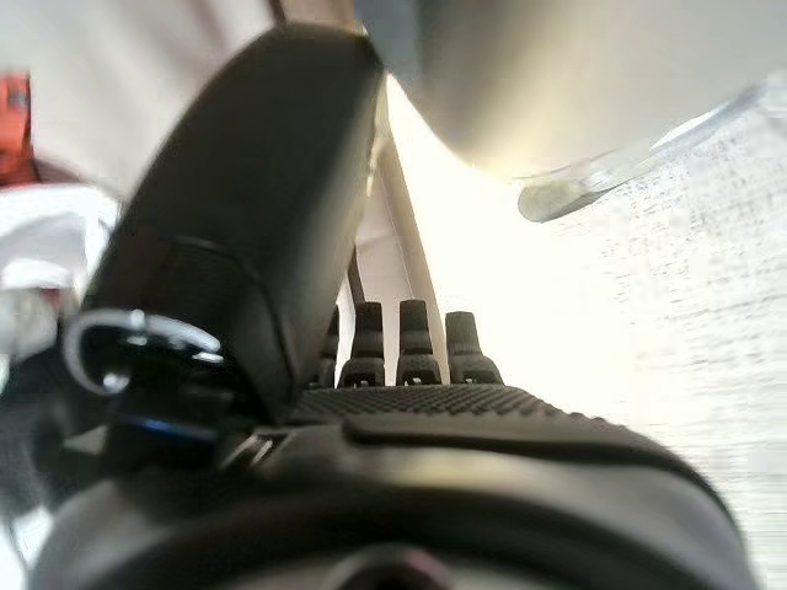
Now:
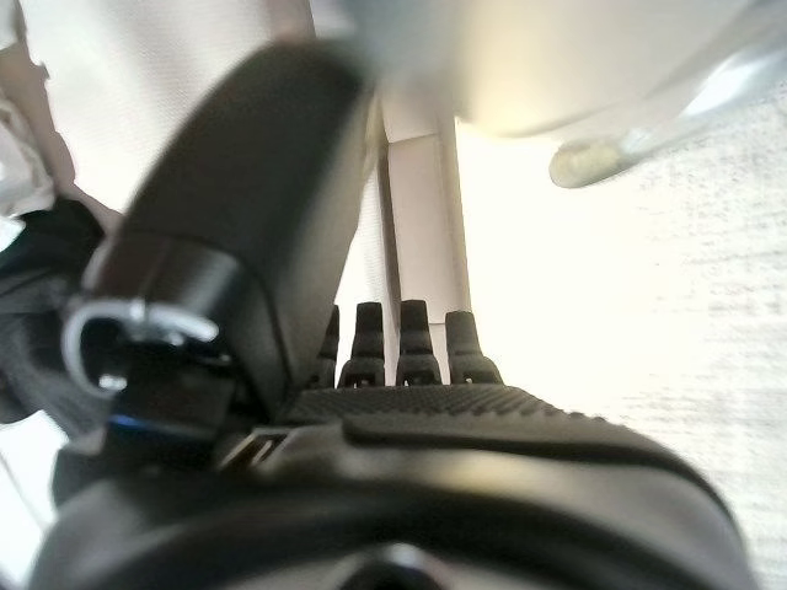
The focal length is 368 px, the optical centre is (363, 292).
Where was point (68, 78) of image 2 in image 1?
[78, 222]
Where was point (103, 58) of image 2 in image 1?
[106, 205]
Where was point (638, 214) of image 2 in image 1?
[603, 278]
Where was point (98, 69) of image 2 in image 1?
[103, 214]
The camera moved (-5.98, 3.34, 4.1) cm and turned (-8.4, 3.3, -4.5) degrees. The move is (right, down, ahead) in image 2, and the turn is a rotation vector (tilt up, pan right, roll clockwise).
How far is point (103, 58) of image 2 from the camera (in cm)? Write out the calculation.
Match in image 1: (106, 205)
Lens distortion: small
With the camera's turn undone = (106, 205) rotated by (8.4, -3.3, 4.5) degrees = (69, 117)
Disparity in y = 117 - 58 = 59 px
Pixels from centre = 117 - 292 = -175 px
Depth = (focal length * move down - pixels from centre * move ahead) / disparity = (368 * 3.34 - (-175) * 4.1) / 59 = (1229.12 - (-717.5)) / 59 = 1946.62 / 59 = 33.0 cm
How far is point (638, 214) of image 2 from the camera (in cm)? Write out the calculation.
Match in image 1: (603, 278)
Lens distortion: small
With the camera's turn undone = (603, 278) rotated by (8.4, -3.3, 4.5) degrees = (579, 243)
Disparity in x = 579 - 638 = -59 px
Pixels from centre = 579 - 363 = 216 px
Depth = (focal length * move right - pixels from centre * move ahead) / disparity = (368 * (-5.98) - 216 * 4.1) / (-59) = (-2200.64 - 885.6) / (-59) = -3086.24 / (-59) = 52.3 cm
